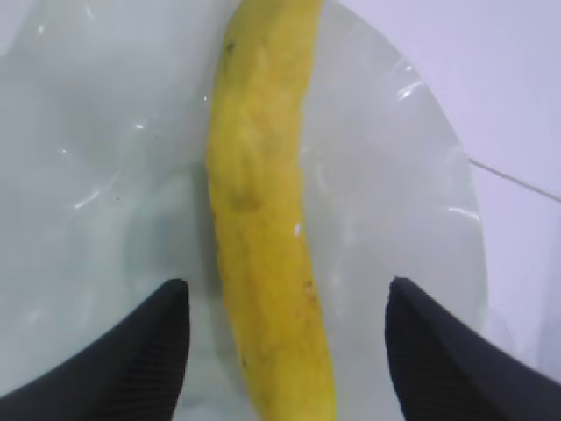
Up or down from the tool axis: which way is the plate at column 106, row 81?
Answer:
up
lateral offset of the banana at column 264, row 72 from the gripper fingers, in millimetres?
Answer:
9 left
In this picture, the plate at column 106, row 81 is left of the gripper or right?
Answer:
left
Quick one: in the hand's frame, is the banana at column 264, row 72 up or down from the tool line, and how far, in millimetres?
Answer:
57 up
